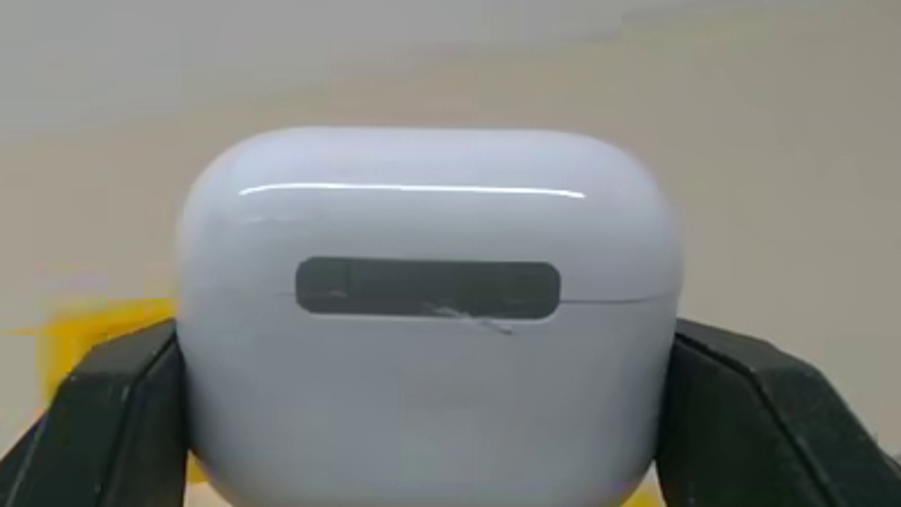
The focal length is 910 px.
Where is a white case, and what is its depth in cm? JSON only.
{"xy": [427, 315], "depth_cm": 8.3}
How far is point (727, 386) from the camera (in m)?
0.079
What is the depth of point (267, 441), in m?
0.088
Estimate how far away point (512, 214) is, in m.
0.080
